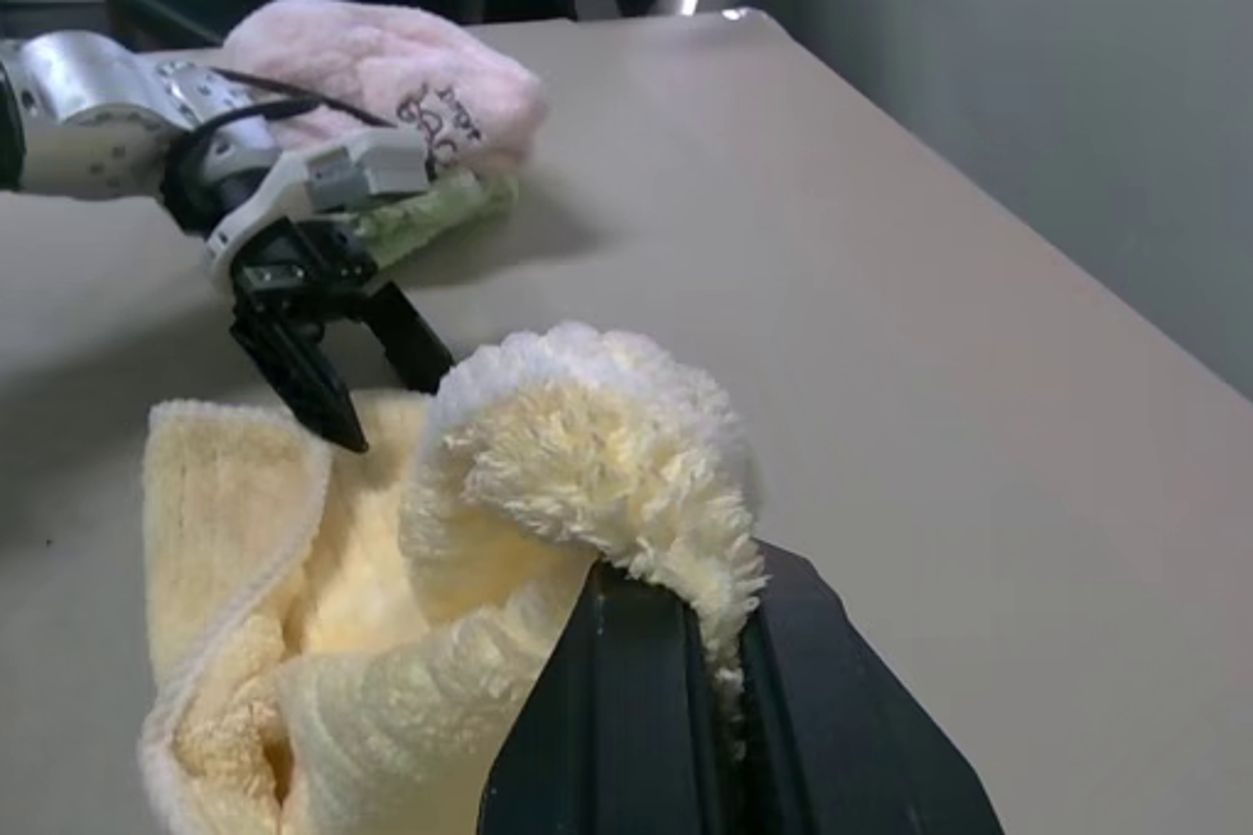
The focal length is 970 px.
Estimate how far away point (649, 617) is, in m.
0.075
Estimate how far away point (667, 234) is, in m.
0.599
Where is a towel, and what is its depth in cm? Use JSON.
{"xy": [396, 62], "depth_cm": 51.6}
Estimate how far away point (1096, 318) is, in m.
0.621
